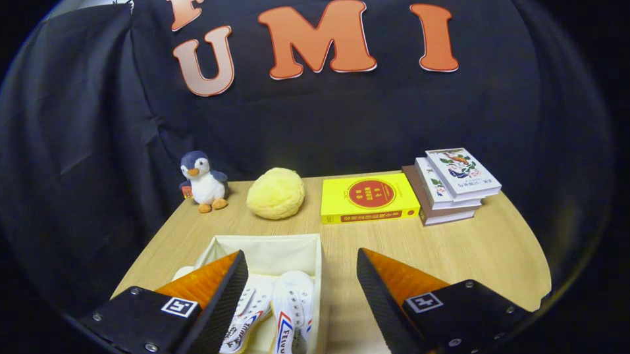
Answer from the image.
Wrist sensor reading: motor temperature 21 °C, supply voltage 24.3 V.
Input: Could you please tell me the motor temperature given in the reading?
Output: The motor temperature is 21 °C.
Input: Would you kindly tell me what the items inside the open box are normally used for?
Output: They are shoes, normally worn to protect the feet when walking.
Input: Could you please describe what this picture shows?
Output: A two-jawed gripper reaches over a wooden table holding a plush penguin, a round yellow plush, some books and an open box of shoes, with a dark cloth and large letters behind.
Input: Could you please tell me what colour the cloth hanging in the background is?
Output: Very dark, black or navy.
Input: Is the round yellow plush ball at 274,192 nearer to the point the photo was taken from than the open storage box at 266,253? True or false?
Output: false
